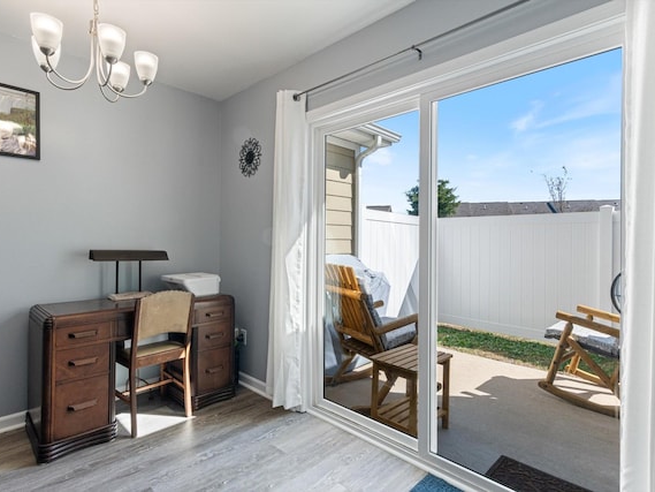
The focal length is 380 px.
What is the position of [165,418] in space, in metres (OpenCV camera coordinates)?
(-1.16, 1.23, 2.71)

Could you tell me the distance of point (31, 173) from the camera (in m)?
2.66

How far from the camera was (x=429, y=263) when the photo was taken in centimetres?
214

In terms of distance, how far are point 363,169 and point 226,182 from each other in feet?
5.15

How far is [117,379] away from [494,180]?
10.4 feet

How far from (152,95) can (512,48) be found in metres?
2.80

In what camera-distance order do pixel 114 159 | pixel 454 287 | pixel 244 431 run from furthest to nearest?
pixel 114 159 > pixel 244 431 > pixel 454 287

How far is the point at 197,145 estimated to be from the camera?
354 cm

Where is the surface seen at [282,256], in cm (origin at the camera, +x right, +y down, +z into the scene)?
(-33, 8, 282)

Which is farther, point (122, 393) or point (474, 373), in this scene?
point (122, 393)

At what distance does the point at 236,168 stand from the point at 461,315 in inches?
93.5

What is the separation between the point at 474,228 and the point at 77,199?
2810 mm

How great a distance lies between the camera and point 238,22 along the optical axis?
238 cm

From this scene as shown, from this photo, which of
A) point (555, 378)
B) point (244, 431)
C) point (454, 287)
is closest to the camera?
point (555, 378)

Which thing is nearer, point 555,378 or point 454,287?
point 555,378

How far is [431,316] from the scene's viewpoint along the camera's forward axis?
216cm

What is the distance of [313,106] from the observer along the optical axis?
9.09 feet

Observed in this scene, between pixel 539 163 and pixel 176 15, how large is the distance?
7.30ft

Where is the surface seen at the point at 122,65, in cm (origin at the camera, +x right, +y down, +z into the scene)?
(-104, -91, 193)

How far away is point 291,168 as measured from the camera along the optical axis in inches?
109

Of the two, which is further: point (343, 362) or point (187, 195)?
point (187, 195)

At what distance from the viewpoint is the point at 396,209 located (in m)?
2.41

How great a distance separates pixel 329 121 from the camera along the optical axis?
2.74m
